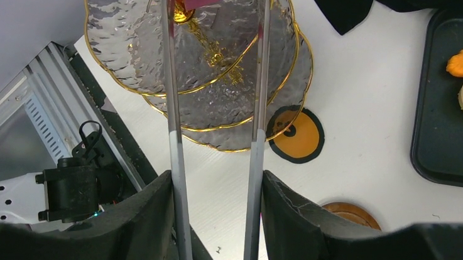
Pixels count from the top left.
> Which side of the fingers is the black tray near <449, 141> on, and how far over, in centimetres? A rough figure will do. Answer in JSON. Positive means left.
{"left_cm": -31}
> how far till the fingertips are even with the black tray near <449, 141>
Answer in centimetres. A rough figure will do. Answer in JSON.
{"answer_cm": 15}
